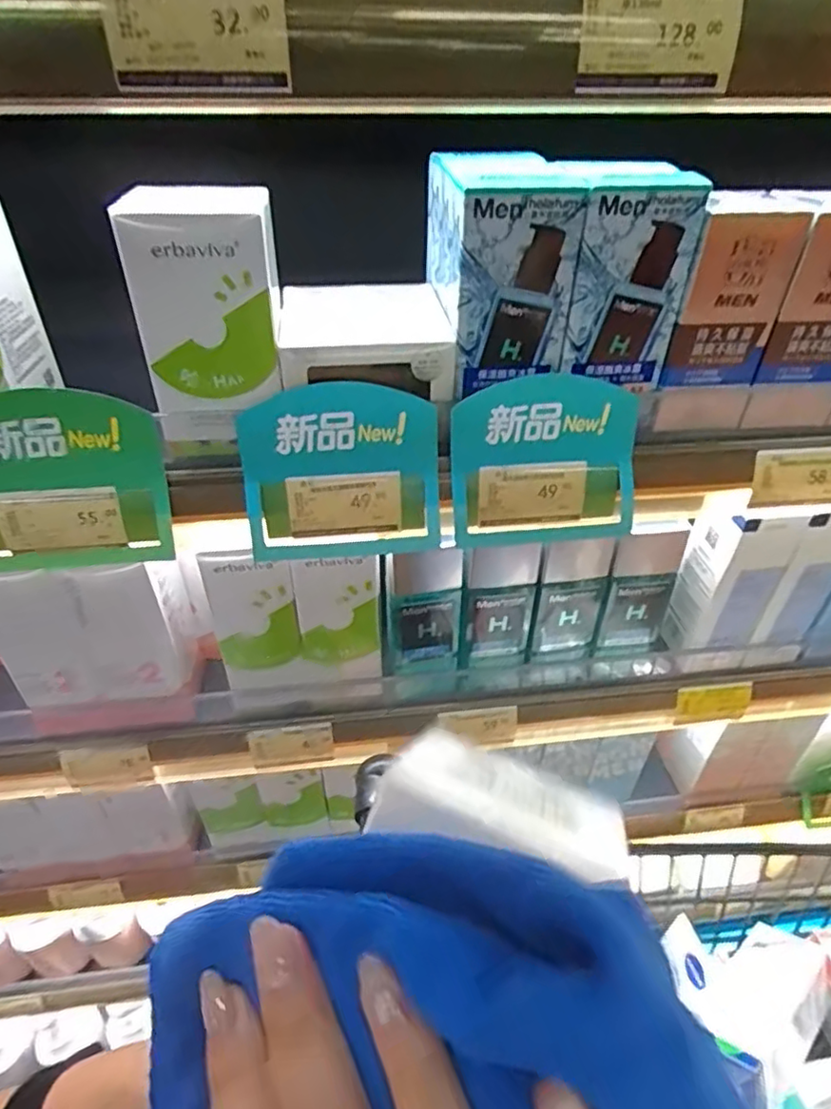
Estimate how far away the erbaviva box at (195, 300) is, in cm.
32.5
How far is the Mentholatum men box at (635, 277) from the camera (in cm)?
34.0
